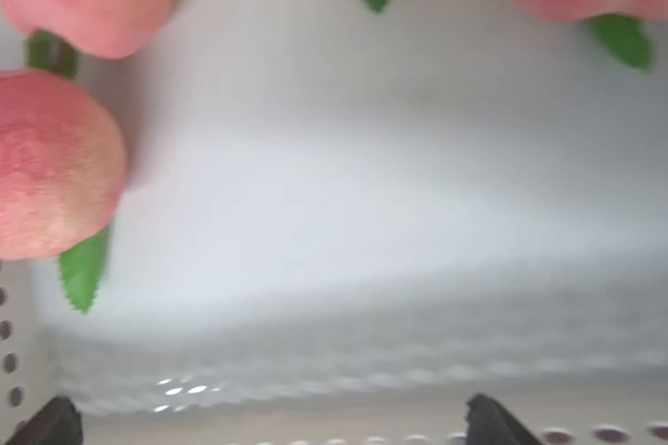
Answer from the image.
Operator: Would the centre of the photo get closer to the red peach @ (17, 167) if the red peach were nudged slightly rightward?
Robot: Yes
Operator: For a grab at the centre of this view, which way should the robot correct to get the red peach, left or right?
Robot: Left
